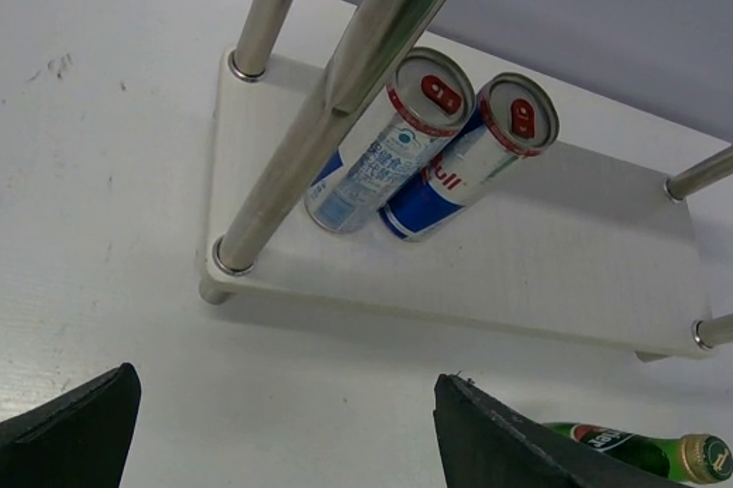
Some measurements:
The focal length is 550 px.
(1) How far off is the green bottle at [698, 459] from the hand's fingertips? Report lengths in cm. Roughly is fine. Tell me briefly.
Solution: The green bottle at [698, 459] lies roughly 28cm from the fingertips.
(2) what's the forward distance to the shelf leg at [272, 10] from the fingertips along the gripper's axis
Report lengths in cm. Roughly is fine. Answer in a sentence.
Solution: Looking down the gripper's axis, the fingertips are behind the shelf leg at [272, 10] by 31cm.
(3) Is the can at [513, 124] inside 40cm of the manipulator's finger tips? (Y/N)
Solution: Y
(4) Is the shelf leg at [272, 10] rightward of where the gripper currently is? (Y/N)
Solution: N
